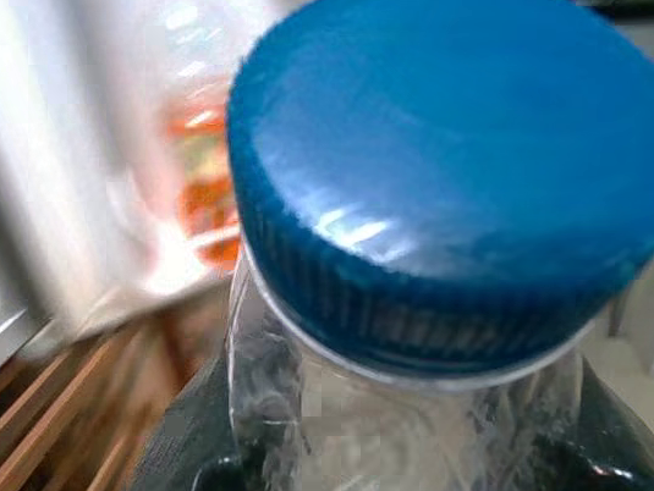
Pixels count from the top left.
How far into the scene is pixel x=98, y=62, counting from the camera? 0.259 metres
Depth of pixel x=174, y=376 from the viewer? 0.518 metres
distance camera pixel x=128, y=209 0.287 metres
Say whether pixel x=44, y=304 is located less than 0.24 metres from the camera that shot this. No
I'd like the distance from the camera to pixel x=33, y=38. 0.246 metres
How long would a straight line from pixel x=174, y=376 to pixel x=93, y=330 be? 0.180 metres
